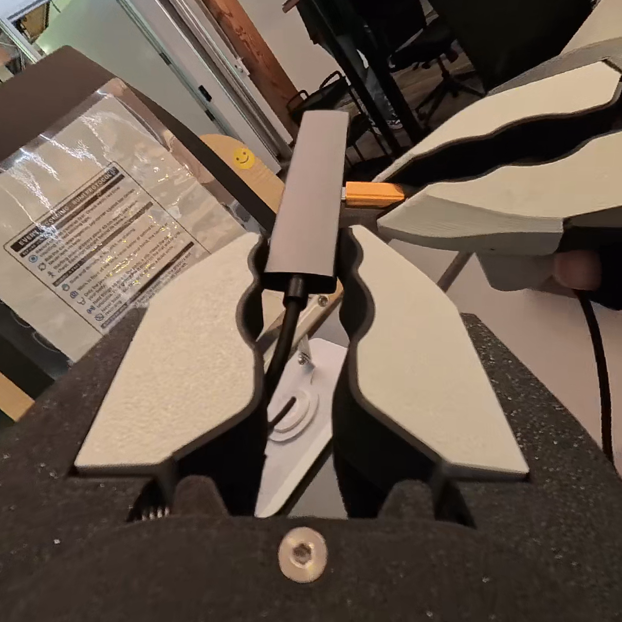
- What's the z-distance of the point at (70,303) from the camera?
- 38.3 centimeters.
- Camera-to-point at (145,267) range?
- 40.6 centimeters.
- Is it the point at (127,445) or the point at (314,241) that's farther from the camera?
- The point at (314,241).
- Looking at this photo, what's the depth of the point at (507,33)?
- 118.4 centimeters.
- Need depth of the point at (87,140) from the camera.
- 38.6 centimeters.
